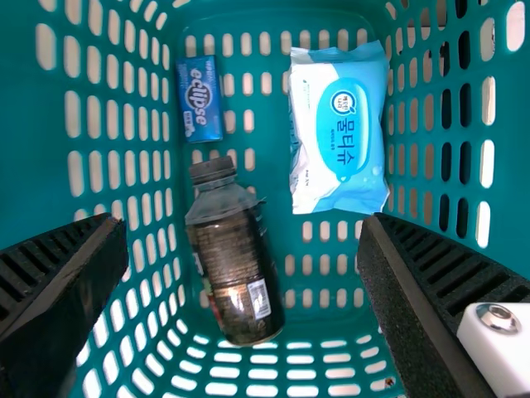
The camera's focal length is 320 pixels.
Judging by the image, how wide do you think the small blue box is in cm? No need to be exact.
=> Maybe 4 cm.
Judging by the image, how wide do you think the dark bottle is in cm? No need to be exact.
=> Maybe 6 cm.
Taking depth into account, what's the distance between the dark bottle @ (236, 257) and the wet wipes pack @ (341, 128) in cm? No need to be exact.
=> About 14 cm, straight-line.
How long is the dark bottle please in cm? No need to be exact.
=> 16 cm end to end.
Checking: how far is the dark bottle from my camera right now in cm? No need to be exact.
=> Estimated at 27 cm.
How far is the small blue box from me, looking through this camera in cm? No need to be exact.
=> I'd say 30 cm.
